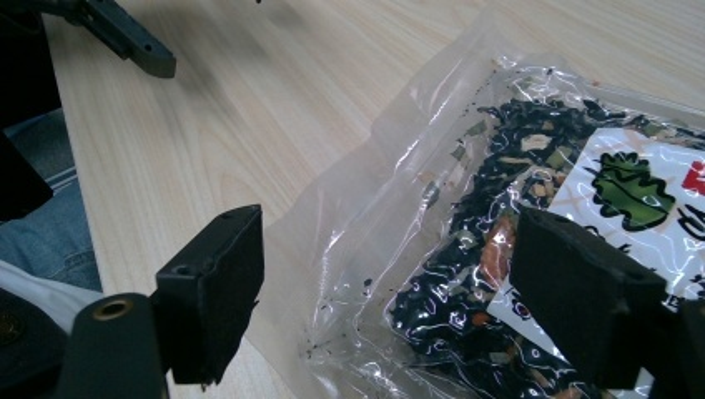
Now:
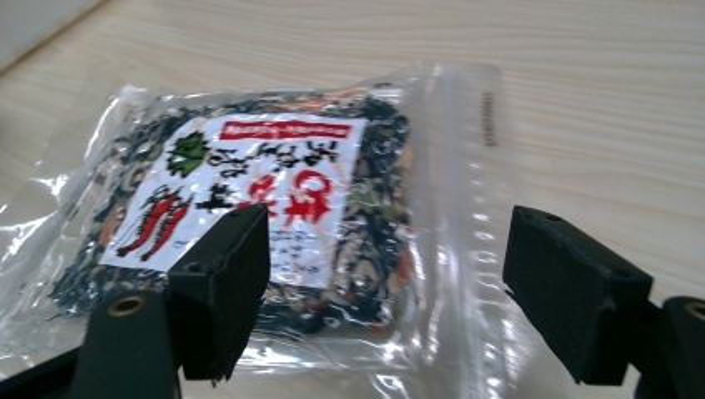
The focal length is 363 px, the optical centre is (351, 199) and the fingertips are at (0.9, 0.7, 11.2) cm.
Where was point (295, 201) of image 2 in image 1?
out of view
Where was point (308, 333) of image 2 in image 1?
out of view
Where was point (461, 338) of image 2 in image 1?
out of view
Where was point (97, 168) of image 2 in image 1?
[461, 142]
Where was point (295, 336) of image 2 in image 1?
out of view
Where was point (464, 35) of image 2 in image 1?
out of view
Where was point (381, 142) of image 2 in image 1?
out of view
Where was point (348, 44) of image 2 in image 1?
out of view
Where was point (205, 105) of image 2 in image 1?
[637, 112]
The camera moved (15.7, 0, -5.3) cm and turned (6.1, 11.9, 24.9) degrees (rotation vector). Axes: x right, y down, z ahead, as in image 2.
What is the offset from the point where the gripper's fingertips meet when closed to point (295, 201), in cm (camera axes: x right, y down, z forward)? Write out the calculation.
In image 1: out of view, so can't triangulate
Depth ≈ 17.3 cm
Right of the camera = (x - centre x) * depth / focal length = (295 - 351) * 17.3 / 363 = -2.7 cm
Down from the camera = (y - centre y) * depth / focal length = (201 - 199) * 17.3 / 363 = 0.1 cm
Offset = (right, down, depth) - fingertips = (-2.7, 0.1, 17.3) - (0.9, 0.7, 11.2) = (-3.6, -0.6, 6.1) cm
Between the fingers? no
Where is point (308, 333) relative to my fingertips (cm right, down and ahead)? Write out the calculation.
In image 1: out of view, so can't triangulate
Depth ≈ 14.6 cm
Right of the camera = (x - centre x) * depth / focal length = (308 - 351) * 14.6 / 363 = -1.7 cm
Down from the camera = (y - centre y) * depth / focal length = (333 - 199) * 14.6 / 363 = 5.4 cm
Offset = (right, down, depth) - fingertips = (-1.7, 5.4, 14.6) - (0.9, 0.7, 11.2) = (-2.6, 4.7, 3.4) cm
Between the fingers? no
